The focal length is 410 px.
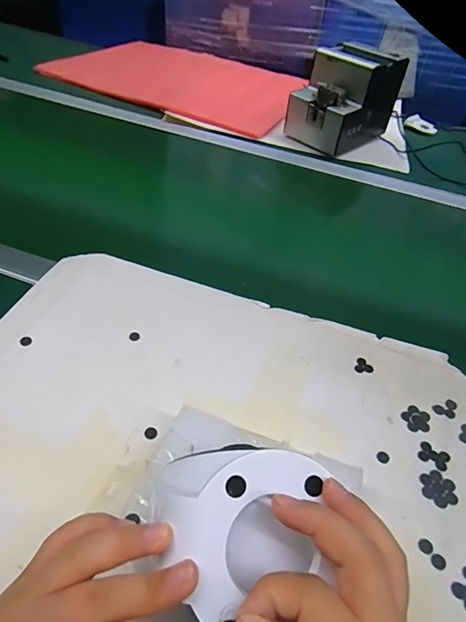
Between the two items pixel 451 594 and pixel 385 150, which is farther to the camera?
pixel 385 150

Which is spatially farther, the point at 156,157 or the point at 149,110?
the point at 156,157

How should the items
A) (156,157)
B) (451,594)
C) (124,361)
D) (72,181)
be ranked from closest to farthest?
1. (451,594)
2. (124,361)
3. (72,181)
4. (156,157)

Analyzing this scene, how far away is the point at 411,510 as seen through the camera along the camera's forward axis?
326 millimetres

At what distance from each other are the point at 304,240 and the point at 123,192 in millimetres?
553

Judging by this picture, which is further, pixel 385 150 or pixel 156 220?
pixel 156 220

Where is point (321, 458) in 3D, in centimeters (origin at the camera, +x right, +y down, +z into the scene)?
(6.6, 11.0, 30.5)

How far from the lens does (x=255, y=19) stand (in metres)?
1.024

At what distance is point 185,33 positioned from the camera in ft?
3.587

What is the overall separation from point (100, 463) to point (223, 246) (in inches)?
39.14

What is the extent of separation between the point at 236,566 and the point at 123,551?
0.187ft

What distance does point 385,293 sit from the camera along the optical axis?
1227 millimetres

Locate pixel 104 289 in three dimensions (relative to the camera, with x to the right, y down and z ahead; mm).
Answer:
(-142, -24, 453)

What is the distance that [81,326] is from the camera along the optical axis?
42.0cm

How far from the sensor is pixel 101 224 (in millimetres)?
1073

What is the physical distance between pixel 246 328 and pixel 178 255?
833mm

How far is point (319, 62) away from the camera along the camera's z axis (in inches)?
29.74

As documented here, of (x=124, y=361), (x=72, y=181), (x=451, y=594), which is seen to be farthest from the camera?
(x=72, y=181)

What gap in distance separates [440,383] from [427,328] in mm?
806

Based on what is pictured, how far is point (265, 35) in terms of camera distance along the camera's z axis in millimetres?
1042

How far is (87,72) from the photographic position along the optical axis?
3.074 feet

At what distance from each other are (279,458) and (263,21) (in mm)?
1139

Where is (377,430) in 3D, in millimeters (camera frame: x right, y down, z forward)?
(130, 108, 372)
